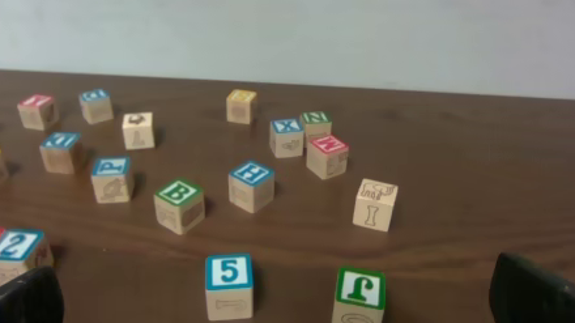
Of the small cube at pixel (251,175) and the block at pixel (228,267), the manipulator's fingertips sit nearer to the block.
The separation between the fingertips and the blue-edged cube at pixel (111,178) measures 11.9 in.
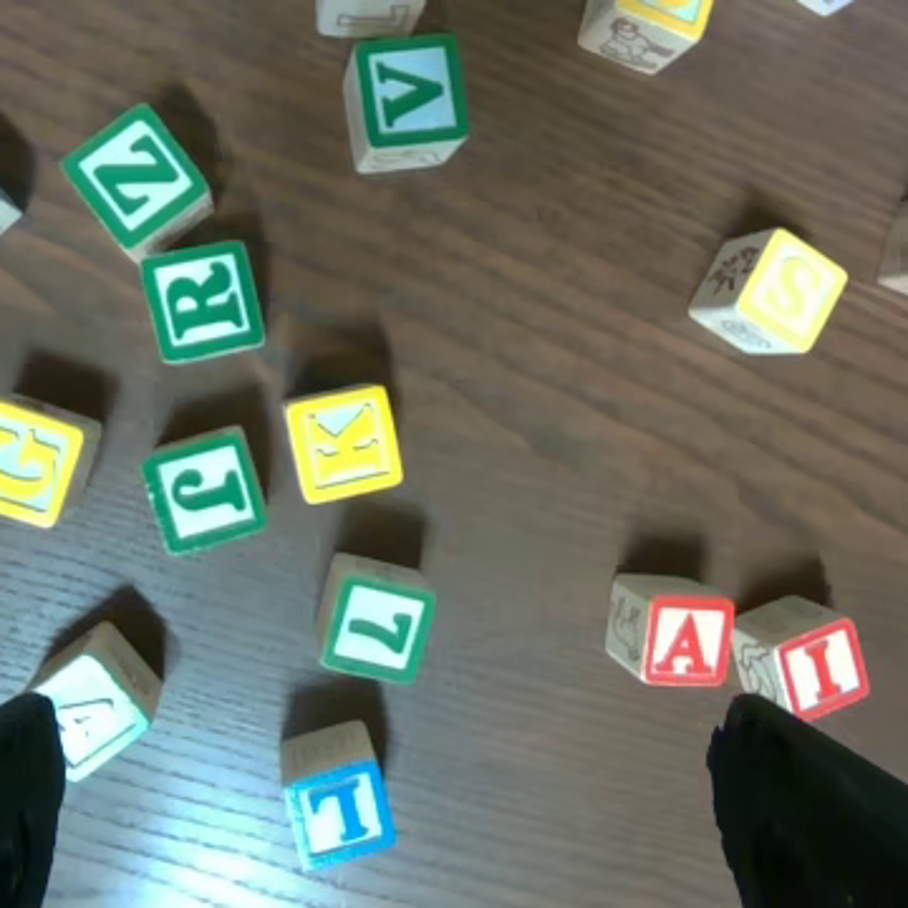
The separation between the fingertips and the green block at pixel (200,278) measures 6.5 in.
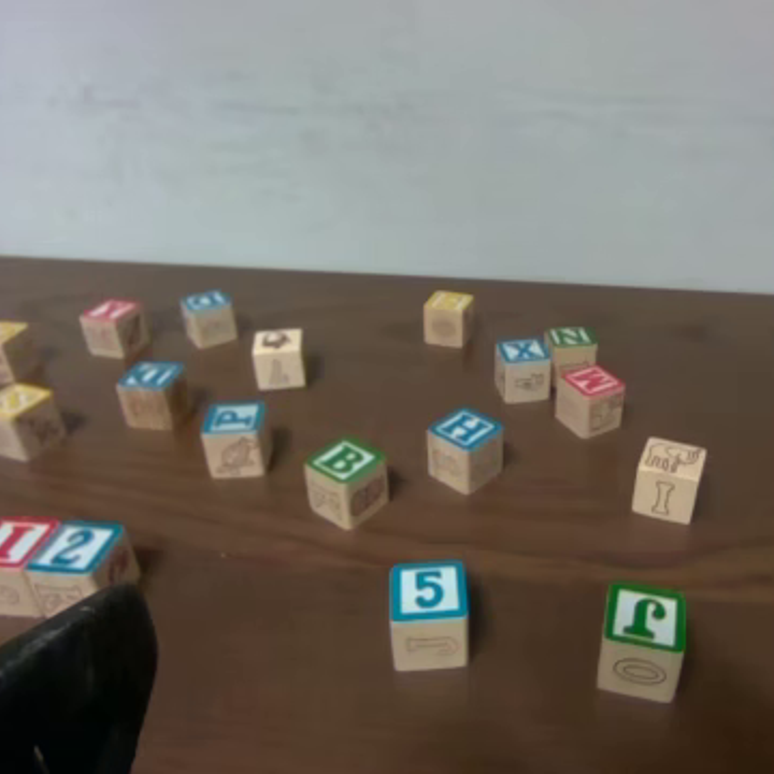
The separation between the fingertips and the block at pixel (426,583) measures 7.5 in.
